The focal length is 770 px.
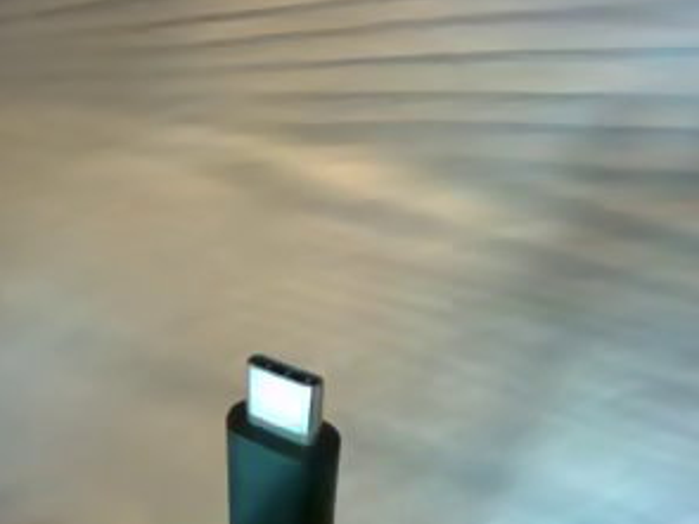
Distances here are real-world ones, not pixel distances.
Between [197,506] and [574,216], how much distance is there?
160 millimetres

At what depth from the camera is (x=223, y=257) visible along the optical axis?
0.708 ft

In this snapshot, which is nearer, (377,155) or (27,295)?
(377,155)

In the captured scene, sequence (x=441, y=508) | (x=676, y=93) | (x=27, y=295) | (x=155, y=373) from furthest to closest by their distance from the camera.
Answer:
(x=27, y=295), (x=155, y=373), (x=441, y=508), (x=676, y=93)

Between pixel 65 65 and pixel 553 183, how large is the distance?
14.6 centimetres

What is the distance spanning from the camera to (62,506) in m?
0.295

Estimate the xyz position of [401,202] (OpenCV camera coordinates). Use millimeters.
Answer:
(12, -14, 184)

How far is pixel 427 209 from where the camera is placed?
0.181 m

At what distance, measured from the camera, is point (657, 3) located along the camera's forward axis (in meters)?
0.148

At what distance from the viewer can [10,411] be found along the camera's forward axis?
29.4 cm

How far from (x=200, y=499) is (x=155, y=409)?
3.4cm

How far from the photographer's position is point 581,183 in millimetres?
163

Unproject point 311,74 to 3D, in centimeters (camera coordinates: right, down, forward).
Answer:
(-0.9, -4.4, 18.7)

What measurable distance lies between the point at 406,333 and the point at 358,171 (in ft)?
0.136

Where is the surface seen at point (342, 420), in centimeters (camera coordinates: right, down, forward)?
(-0.2, 4.4, 21.1)

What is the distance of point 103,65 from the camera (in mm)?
218

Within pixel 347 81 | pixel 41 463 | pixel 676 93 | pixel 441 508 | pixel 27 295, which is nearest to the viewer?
pixel 676 93

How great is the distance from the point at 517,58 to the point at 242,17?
6.9cm

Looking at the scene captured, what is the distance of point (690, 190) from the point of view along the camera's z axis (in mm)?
153

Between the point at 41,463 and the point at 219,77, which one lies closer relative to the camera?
the point at 219,77

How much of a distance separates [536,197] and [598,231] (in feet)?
0.047

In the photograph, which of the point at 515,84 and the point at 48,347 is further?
the point at 48,347

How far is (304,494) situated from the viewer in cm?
8.1
